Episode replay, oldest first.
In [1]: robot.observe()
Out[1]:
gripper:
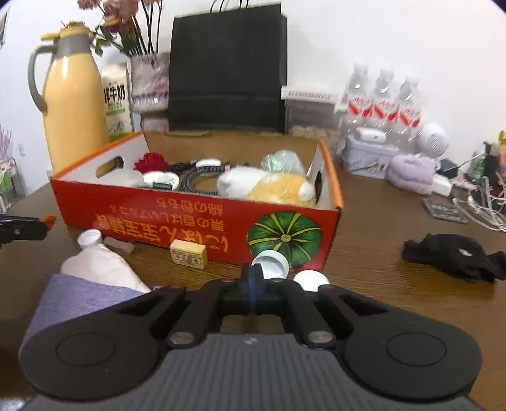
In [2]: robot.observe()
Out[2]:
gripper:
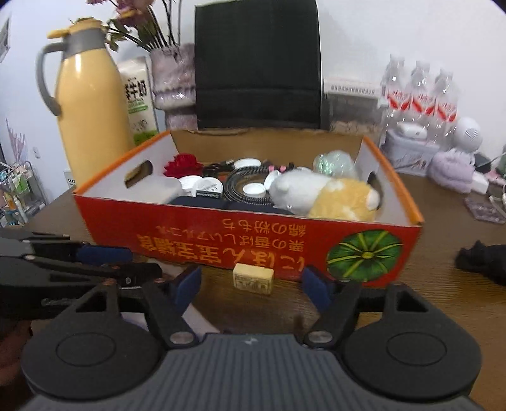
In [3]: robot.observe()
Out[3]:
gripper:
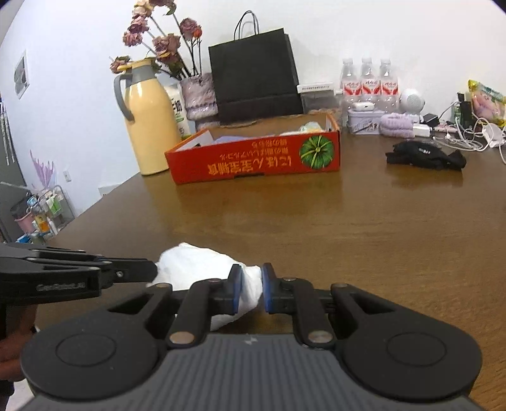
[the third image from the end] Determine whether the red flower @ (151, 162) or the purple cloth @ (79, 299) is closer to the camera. The purple cloth.
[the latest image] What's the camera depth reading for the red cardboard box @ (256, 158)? About 392 mm.
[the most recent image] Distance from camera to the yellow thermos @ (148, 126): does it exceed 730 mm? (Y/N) N.
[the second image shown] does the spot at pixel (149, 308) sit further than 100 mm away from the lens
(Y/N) N.
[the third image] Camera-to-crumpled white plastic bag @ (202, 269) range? About 163 mm.
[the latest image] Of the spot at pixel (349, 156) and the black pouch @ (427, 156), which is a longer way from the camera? The spot at pixel (349, 156).
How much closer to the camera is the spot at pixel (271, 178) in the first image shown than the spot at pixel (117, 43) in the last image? 481 mm.
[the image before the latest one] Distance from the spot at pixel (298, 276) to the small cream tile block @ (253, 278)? About 38 mm.
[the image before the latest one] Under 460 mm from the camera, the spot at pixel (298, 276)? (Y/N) Y.
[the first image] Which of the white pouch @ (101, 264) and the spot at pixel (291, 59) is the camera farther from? The spot at pixel (291, 59).
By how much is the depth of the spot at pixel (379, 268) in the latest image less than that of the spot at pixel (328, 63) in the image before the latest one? 232 mm.
